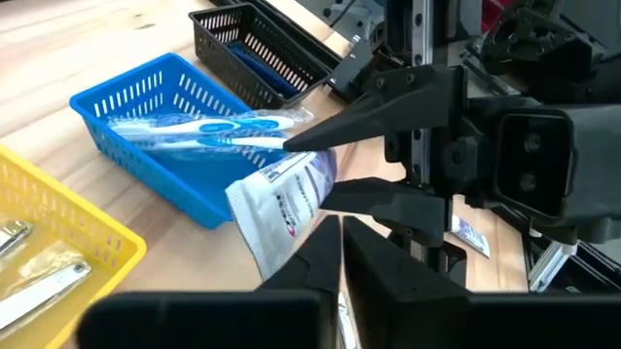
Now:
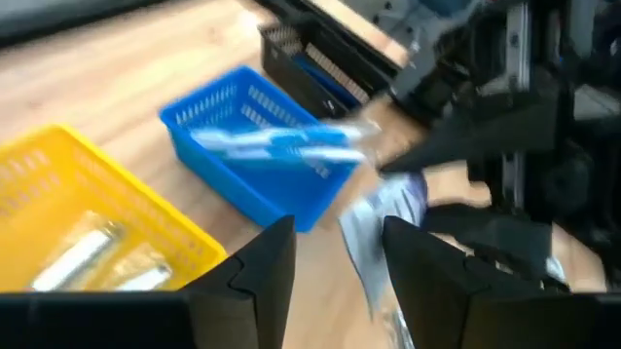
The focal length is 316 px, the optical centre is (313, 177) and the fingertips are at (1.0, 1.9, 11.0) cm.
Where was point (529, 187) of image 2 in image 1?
[433, 163]
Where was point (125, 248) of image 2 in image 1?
[32, 247]
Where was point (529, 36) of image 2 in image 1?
[431, 17]
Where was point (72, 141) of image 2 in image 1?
out of view
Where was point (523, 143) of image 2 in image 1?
[423, 120]
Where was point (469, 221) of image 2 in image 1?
[378, 200]
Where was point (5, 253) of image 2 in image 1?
out of view
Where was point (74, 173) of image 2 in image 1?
out of view
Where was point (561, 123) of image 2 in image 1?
[455, 101]
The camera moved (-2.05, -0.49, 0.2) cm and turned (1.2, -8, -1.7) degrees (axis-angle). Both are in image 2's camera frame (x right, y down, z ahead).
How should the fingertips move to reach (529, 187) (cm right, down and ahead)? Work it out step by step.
Same point in image 1: (433, 163)
Lens distortion: small
Without the rotation = (433, 163) rotated by (-1.2, 8, 1.7) degrees = (487, 173)
Shift in x = 487 - 529 = -42 px
Pixels from centre = 487 - 313 = 174 px
Depth = (focal length * move right - pixels from centre * move ahead) / shift = (316 * (-2.05) - 174 * 0.2) / (-42) = (-647.8 - 34.8) / (-42) = -682.6 / (-42) = 16.3 cm
Right of the camera ~ 11.3 cm
Down from the camera ~ 0.5 cm
Offset = (right, down, depth) - fingertips = (11.3, 0.5, 16.3) - (1.0, 1.9, 11.0) = (10.3, -1.4, 5.3) cm
Would closing now pinch that exact spot? no
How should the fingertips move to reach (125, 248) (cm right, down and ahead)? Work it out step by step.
Same point in image 1: (32, 247)
Lens distortion: small
Without the rotation = (32, 247) rotated by (-1.2, 8, 1.7) degrees = (100, 239)
Shift in x = 100 - 125 = -25 px
Pixels from centre = 100 - 313 = -213 px
Depth = (focal length * move right - pixels from centre * move ahead) / shift = (316 * (-2.05) - (-213) * 0.2) / (-25) = (-647.8 - (-42.6)) / (-25) = -605.2 / (-25) = 24.2 cm
Right of the camera ~ -14.6 cm
Down from the camera ~ 5.5 cm
Offset = (right, down, depth) - fingertips = (-14.6, 5.5, 24.2) - (1.0, 1.9, 11.0) = (-15.6, 3.6, 13.2) cm
Would closing now pinch that exact spot? no
